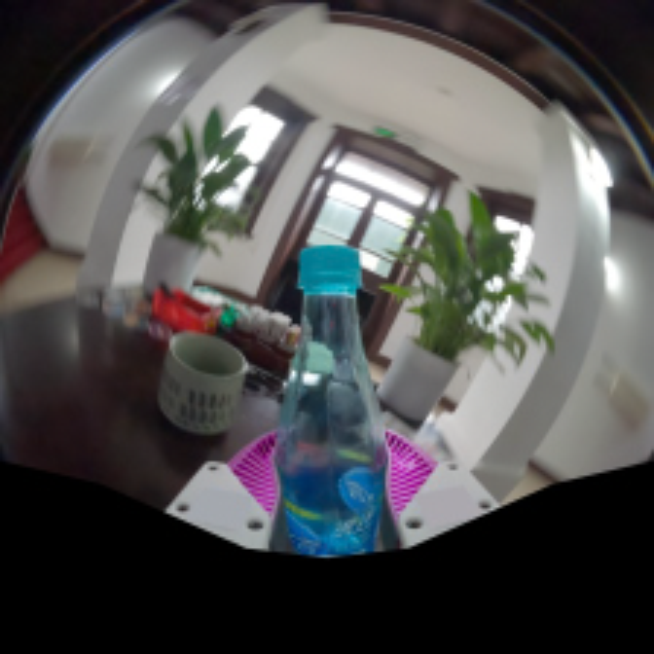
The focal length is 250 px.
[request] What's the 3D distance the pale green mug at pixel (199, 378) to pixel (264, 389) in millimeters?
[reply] 199 mm
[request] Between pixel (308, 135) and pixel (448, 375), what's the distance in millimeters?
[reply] 3813 mm
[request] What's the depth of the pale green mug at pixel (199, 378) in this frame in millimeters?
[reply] 222 mm
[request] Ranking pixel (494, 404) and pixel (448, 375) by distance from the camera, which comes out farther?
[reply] pixel (494, 404)
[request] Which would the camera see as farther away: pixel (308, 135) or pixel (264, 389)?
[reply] pixel (308, 135)
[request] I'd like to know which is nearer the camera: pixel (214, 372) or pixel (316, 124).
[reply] pixel (214, 372)
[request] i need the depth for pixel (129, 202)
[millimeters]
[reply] 852 mm
